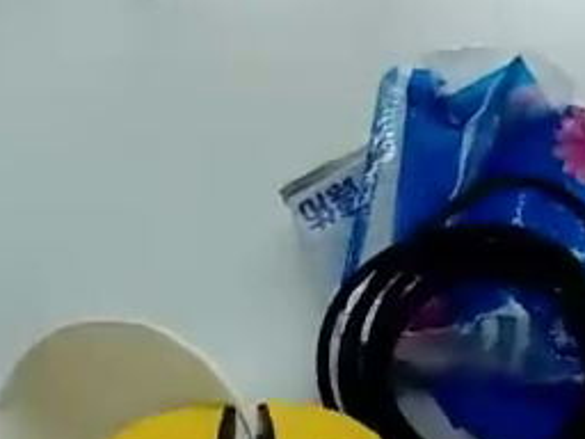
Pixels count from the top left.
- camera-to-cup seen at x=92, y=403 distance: 12 cm
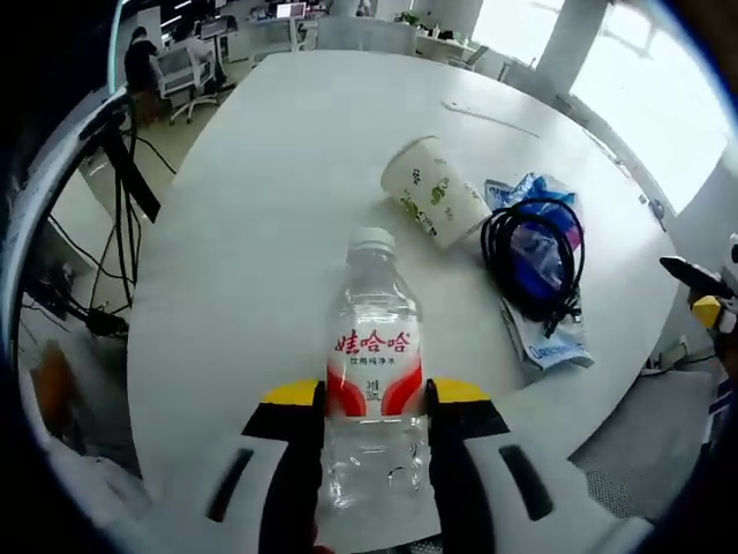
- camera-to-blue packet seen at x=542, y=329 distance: 17 cm
